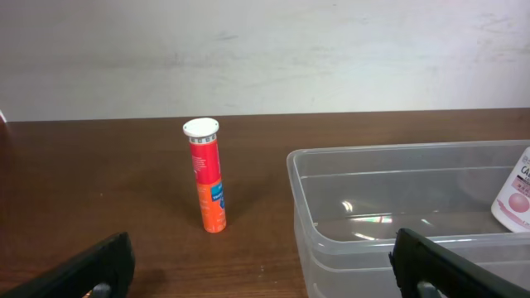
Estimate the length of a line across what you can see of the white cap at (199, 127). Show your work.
Real span ≈ 3.4 cm
Endpoints: (183, 127), (218, 127)
Span in the image = 218 - 183 = 35 px
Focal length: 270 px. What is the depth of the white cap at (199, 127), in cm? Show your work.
Depth = focal length * real span / span in the image = 270 * 3.4 / 35 = 26.2 cm
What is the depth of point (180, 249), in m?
0.304
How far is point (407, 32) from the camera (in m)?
0.565
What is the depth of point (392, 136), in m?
0.540
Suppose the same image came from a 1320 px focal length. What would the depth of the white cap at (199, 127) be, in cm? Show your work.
Depth = focal length * real span / span in the image = 1320 * 3.4 / 35 = 128.2 cm
